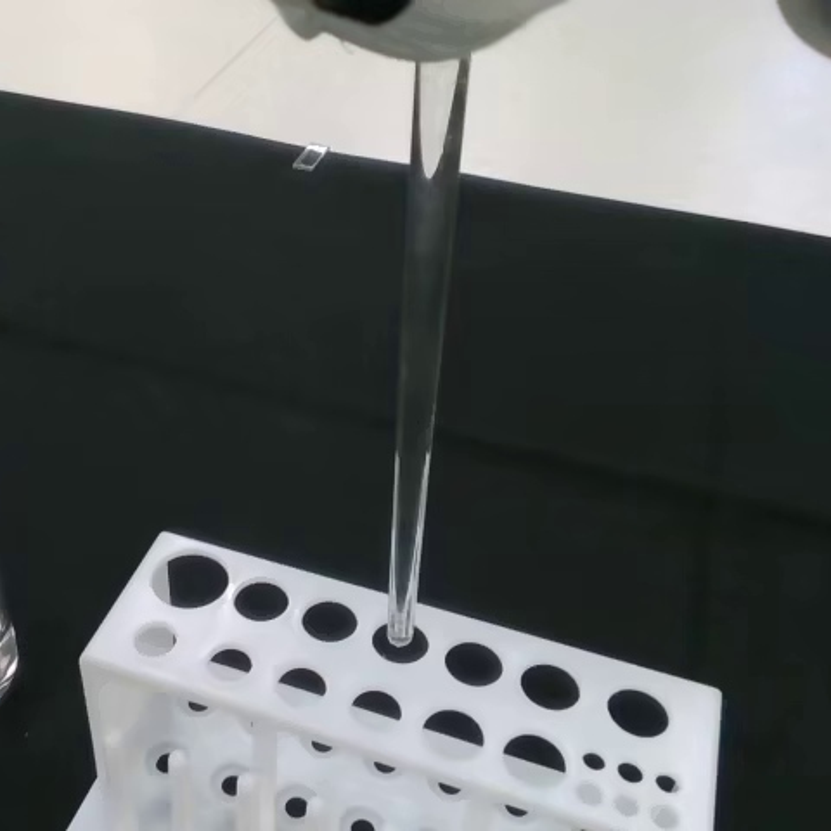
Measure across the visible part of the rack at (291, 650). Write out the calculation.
Actual size ≈ 22.9 cm
Edge pixels: (83, 682), (693, 682)
Size in pixels = 693 - 83 = 610 px
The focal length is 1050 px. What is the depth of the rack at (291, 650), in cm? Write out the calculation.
Distance = focal length * actual size / size in pixels = 1050 * 22.9 / 610 = 39.4 cm
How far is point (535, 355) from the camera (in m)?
0.706
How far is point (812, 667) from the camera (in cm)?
51.3
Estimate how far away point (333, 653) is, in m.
0.401
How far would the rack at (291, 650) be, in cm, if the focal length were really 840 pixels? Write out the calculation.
Distance = focal length * actual size / size in pixels = 840 * 22.9 / 610 = 31.5 cm
